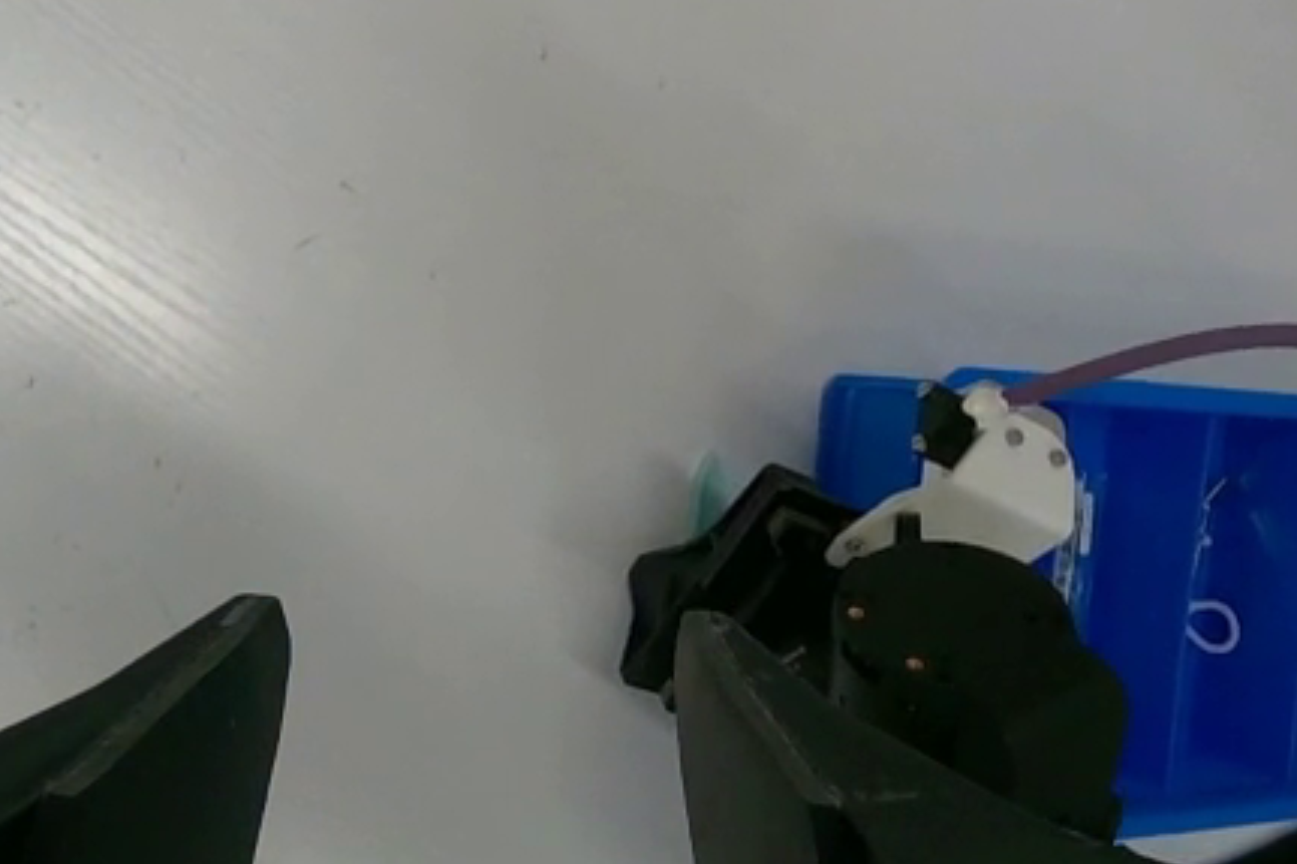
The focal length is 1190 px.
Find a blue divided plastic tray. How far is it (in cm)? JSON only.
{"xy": [1205, 483], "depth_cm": 58.0}
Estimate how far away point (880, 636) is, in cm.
29.1
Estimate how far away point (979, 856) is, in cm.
7.1
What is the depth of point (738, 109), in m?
0.498
